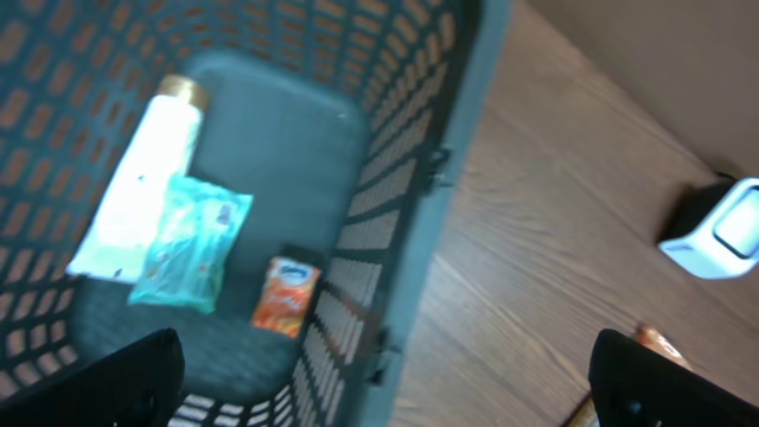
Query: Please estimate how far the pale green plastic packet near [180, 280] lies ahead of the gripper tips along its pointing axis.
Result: 23.8 centimetres in the pointing direction.
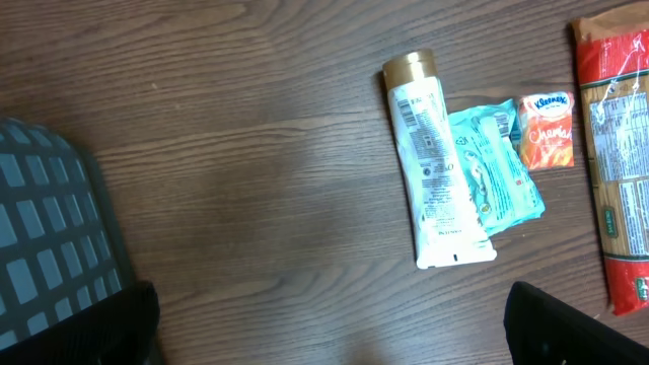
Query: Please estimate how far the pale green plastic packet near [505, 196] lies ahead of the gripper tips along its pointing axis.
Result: 20.9 centimetres in the pointing direction.
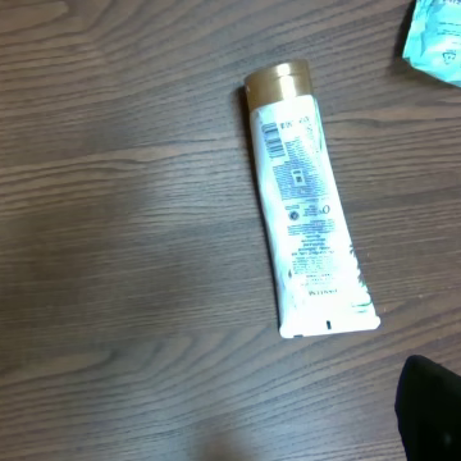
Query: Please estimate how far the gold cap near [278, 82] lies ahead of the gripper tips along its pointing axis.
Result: 23.9 centimetres in the pointing direction.
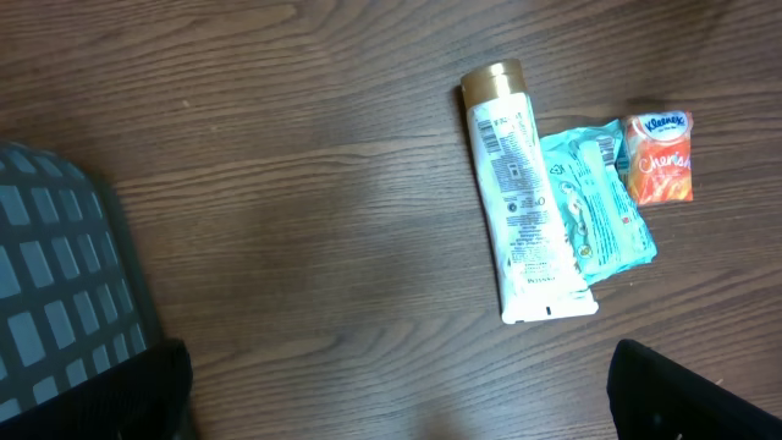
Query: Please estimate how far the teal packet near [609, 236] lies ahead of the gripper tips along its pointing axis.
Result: 21.1 centimetres in the pointing direction.
